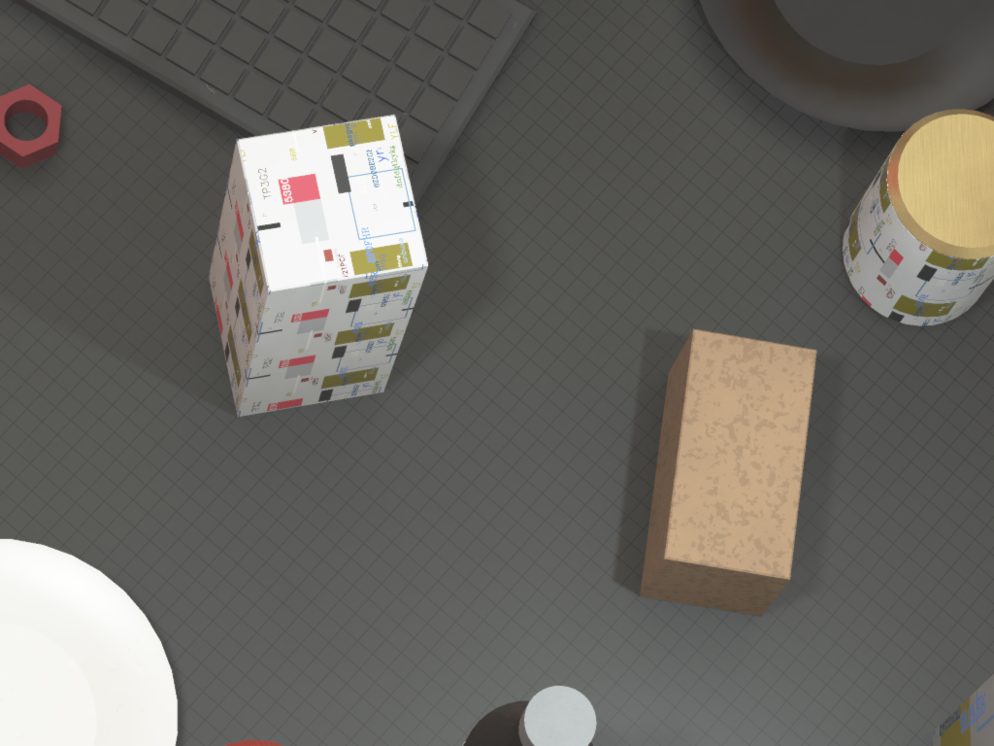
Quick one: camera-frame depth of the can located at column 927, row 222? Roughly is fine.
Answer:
The camera sees the can located at column 927, row 222 at a depth of 2.0 m.
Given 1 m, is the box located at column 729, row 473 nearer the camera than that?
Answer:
No
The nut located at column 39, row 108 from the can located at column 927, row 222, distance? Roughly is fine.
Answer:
The can located at column 927, row 222 lies at a distance from the nut located at column 39, row 108 of about 0.4 m.
